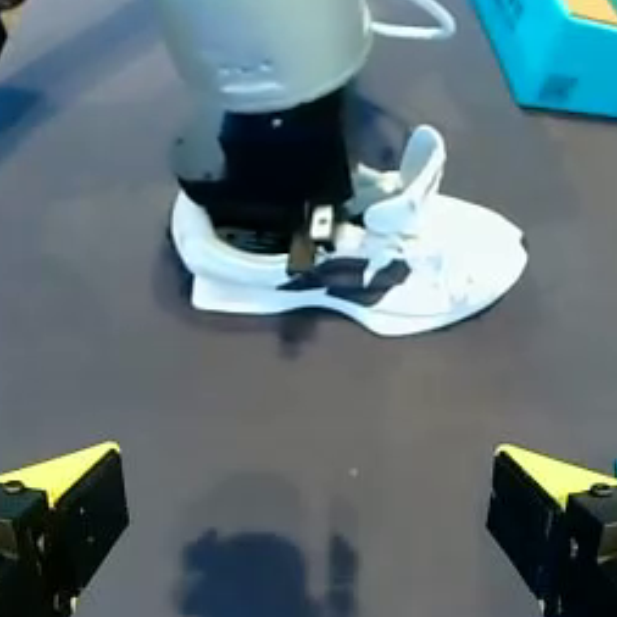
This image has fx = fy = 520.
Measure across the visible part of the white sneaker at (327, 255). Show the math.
Actual size ≈ 25.9 cm
Endpoints: (193, 293), (491, 211)
Size in the image = √((491 − 193)² + (293 − 211)²) = 309 px
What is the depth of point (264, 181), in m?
0.283
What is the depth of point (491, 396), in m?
0.407
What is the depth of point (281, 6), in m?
0.177
